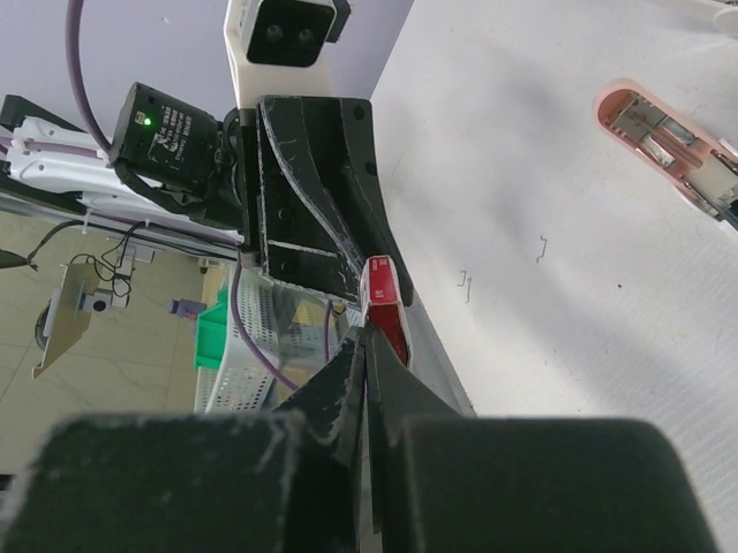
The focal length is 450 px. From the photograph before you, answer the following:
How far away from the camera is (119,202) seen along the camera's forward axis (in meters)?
0.49

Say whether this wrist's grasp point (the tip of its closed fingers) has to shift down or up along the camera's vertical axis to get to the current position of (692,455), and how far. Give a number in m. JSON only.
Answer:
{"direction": "down", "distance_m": 0.060}

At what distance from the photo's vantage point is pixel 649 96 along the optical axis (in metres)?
0.19

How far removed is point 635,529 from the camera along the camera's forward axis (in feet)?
0.10

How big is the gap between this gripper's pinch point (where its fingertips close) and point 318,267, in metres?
0.11

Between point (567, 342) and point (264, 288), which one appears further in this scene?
point (264, 288)

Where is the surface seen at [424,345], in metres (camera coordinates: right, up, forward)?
(0.049, -0.059, 0.404)

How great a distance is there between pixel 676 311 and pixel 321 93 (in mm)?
221

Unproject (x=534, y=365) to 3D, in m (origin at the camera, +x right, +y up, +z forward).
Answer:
(0.105, -0.055, 0.286)

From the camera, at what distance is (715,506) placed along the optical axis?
7.23 inches

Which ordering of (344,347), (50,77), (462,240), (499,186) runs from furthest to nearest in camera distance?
(50,77) > (462,240) > (499,186) > (344,347)

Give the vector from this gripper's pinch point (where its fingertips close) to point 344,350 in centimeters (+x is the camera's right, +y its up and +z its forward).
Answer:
(-0.5, 0.0, -3.5)

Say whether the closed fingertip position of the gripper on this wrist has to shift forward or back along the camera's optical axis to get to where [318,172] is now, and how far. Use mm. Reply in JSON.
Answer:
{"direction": "forward", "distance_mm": 86}

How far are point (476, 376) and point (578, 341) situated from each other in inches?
3.56

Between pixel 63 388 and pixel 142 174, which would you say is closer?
pixel 142 174

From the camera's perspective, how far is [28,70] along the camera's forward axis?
2.118ft

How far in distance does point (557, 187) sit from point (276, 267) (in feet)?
0.64

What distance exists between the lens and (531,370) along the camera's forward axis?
287 millimetres

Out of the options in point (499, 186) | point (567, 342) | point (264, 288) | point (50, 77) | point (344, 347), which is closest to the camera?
point (344, 347)

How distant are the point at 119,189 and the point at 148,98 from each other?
18.6 cm

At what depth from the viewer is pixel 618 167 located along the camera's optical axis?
26.4 cm

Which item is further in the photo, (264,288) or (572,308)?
(264,288)

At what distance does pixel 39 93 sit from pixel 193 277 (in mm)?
2919

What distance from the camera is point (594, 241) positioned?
0.876 feet

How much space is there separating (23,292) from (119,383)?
2.815 ft

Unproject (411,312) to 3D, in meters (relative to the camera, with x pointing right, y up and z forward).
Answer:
(0.039, -0.032, 0.439)

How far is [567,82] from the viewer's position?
0.32m
